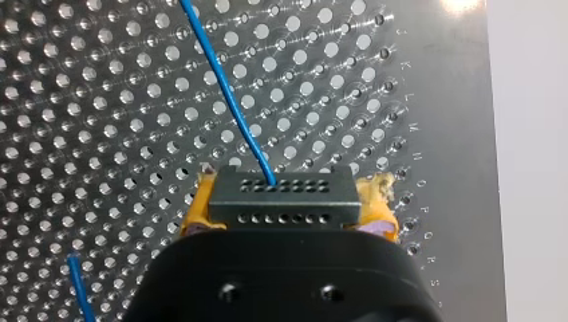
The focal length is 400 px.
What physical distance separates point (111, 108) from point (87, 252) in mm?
120

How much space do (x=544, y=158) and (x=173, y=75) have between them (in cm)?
27.5

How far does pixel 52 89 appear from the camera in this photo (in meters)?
0.278

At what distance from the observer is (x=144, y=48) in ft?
0.870

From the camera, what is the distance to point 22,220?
1.025ft

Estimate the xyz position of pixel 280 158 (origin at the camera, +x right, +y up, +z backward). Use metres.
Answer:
(-0.004, 0.009, -0.289)

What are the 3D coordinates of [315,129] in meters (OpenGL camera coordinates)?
(0.021, 0.031, -0.289)

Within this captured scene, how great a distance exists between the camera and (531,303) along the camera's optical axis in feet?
1.121

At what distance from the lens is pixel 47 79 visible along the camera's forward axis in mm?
276

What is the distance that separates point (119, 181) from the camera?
296 mm

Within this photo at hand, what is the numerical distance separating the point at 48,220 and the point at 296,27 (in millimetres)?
235

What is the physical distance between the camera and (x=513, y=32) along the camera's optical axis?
276 millimetres

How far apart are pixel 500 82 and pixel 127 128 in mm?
264

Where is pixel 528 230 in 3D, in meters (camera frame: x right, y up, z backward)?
(0.192, -0.046, -0.320)

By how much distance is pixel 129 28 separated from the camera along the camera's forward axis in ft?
0.860

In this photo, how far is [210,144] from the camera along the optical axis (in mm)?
283

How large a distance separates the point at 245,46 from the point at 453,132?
0.158 metres

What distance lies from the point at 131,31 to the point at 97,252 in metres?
0.173
